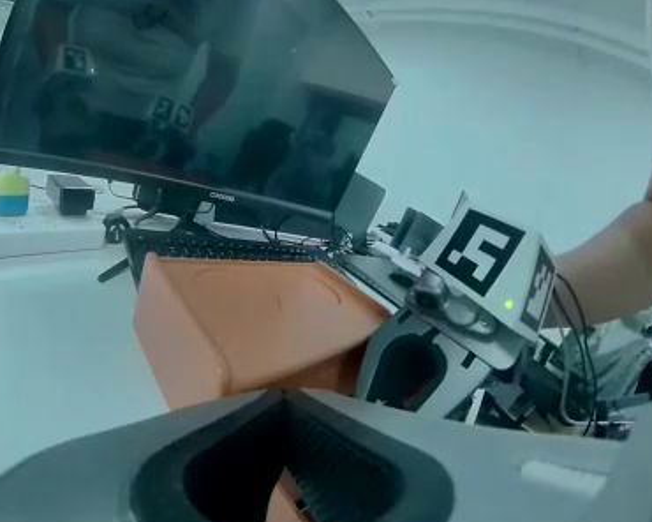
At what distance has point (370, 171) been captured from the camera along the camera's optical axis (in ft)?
8.87

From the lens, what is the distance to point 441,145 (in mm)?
2313

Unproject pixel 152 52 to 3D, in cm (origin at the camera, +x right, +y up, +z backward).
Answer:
(-17.8, 23.0, -20.5)

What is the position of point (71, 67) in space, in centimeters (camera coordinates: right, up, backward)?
(-24.0, 19.4, -15.3)

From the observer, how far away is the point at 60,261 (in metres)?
0.22

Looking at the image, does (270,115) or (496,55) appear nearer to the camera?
(270,115)

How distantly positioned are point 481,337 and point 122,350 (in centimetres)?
28.3

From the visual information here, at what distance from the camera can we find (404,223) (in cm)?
137.0

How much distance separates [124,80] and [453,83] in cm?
289.0

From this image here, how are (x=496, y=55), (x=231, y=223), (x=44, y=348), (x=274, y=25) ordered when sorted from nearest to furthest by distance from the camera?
1. (x=44, y=348)
2. (x=274, y=25)
3. (x=231, y=223)
4. (x=496, y=55)

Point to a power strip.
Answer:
(9, 235)

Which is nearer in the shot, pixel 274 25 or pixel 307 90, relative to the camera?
pixel 274 25

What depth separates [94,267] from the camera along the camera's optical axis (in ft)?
0.80

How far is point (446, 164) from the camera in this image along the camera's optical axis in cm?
229.4

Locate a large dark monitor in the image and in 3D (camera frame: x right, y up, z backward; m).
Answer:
(177, 78), at (-0.165, 0.215, -0.242)

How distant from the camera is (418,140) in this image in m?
2.43

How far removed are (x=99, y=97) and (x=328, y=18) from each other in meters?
0.35

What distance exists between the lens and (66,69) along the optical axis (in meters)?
0.15

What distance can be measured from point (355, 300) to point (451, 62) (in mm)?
2978
